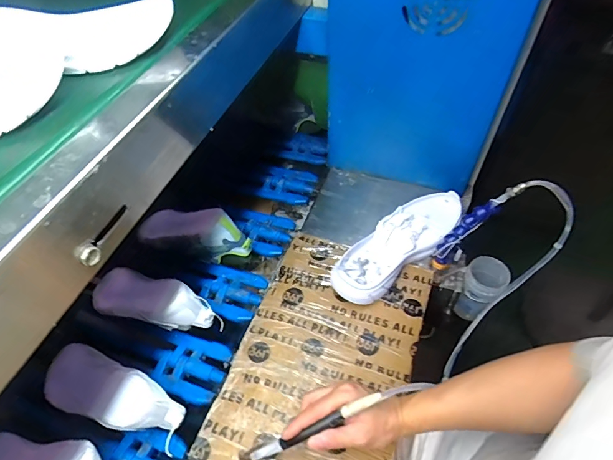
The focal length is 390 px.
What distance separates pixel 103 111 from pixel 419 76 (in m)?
0.502

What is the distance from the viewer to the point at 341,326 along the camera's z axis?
23.94 inches

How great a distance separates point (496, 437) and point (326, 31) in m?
0.621

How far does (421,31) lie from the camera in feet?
1.909

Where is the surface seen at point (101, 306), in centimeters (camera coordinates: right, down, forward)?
(-33.5, 12.6, 64.1)

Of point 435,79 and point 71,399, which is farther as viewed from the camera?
point 435,79

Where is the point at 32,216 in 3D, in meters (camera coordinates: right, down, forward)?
(-0.187, -0.009, 0.267)

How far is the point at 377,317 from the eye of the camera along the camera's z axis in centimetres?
61.9

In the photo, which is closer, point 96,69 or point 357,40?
point 96,69

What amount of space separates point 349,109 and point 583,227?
0.914m

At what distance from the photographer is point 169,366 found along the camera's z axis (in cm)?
62.1

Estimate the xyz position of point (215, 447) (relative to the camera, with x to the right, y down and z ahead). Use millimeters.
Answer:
(-118, 283, 510)

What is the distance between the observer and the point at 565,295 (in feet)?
4.411

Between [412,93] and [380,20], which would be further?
[412,93]

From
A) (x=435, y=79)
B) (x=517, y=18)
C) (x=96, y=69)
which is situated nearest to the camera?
(x=96, y=69)

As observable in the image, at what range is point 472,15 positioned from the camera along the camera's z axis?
54.5 centimetres

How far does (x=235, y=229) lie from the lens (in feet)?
2.207

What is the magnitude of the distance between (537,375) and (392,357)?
0.198m

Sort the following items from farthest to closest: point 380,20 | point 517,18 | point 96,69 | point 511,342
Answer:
1. point 511,342
2. point 380,20
3. point 517,18
4. point 96,69

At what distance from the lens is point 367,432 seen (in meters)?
0.457

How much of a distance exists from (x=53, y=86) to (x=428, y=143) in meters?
0.628

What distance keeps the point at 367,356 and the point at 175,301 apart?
29.5 cm

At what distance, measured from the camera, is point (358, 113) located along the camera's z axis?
740mm
